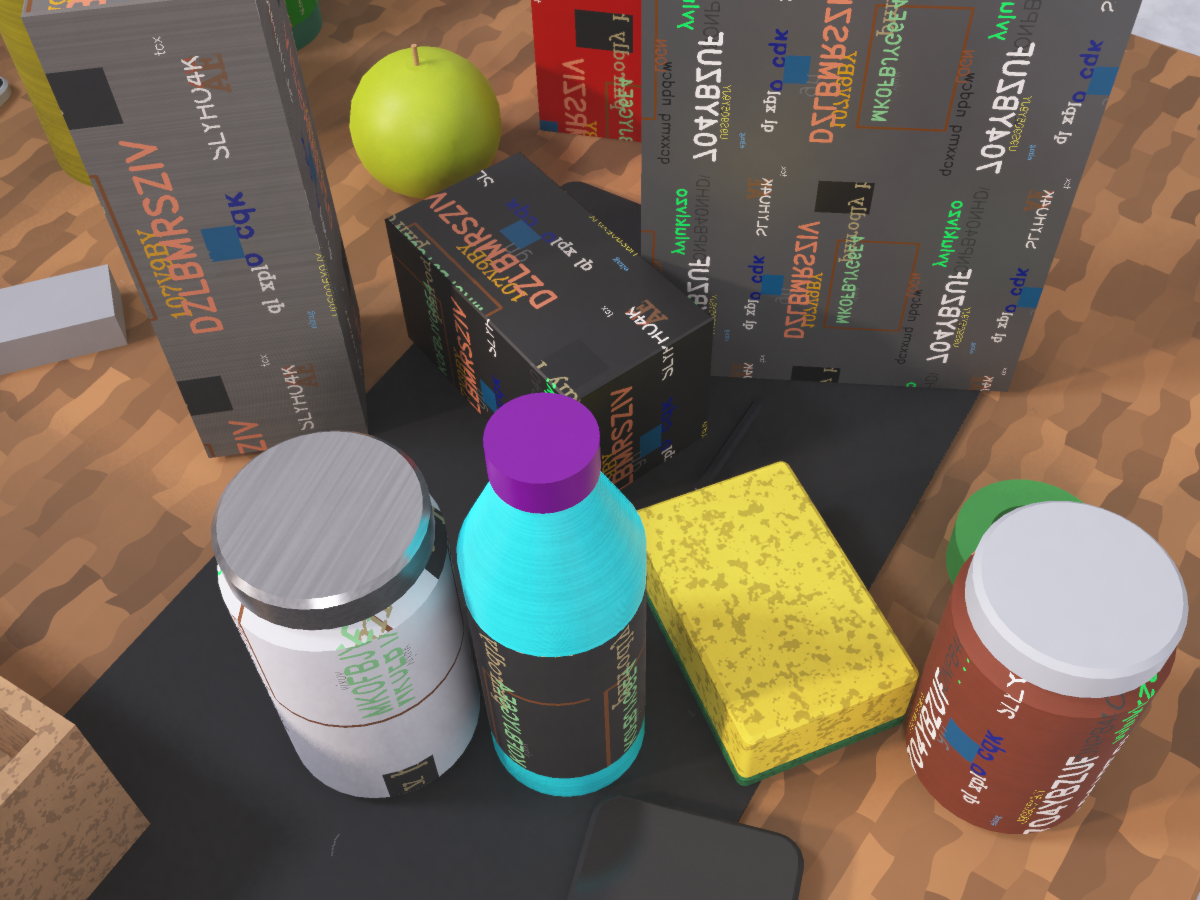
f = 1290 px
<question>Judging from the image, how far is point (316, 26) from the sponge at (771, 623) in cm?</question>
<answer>46.4cm.</answer>
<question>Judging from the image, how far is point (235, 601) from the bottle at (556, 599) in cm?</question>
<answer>9.4cm.</answer>
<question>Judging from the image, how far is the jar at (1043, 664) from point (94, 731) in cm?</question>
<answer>32.4cm.</answer>
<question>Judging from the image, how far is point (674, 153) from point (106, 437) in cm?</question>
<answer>27.1cm.</answer>
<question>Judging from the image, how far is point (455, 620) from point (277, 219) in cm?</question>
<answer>15.5cm.</answer>
